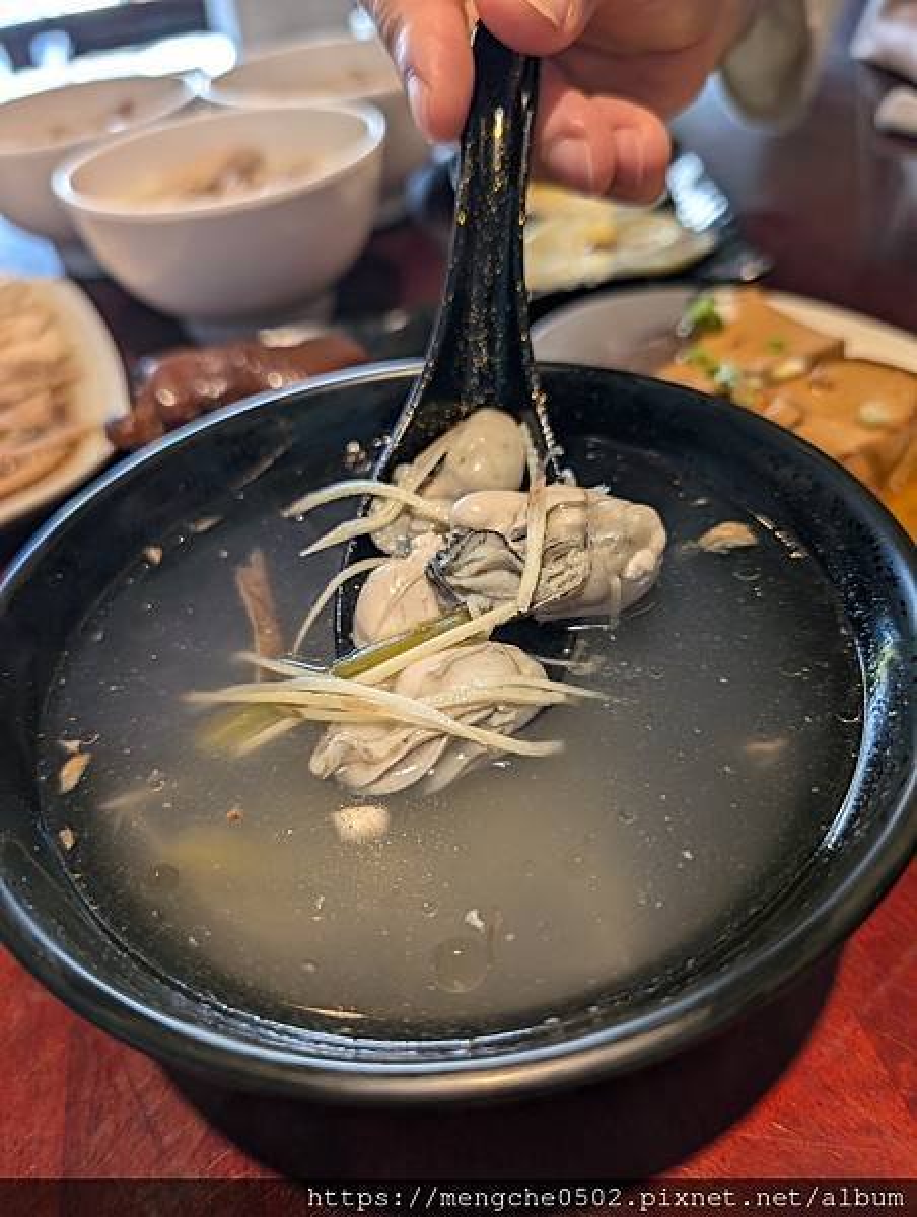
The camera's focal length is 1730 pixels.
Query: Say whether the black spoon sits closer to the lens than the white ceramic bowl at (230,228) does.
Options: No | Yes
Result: Yes
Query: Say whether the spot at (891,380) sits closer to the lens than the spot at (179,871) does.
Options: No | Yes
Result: No
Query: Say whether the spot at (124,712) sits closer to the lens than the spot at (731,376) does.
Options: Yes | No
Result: Yes
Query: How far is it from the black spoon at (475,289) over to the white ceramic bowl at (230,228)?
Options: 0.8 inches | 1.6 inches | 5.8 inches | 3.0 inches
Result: 5.8 inches
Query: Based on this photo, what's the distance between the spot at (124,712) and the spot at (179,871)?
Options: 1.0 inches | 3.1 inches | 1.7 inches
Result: 1.7 inches
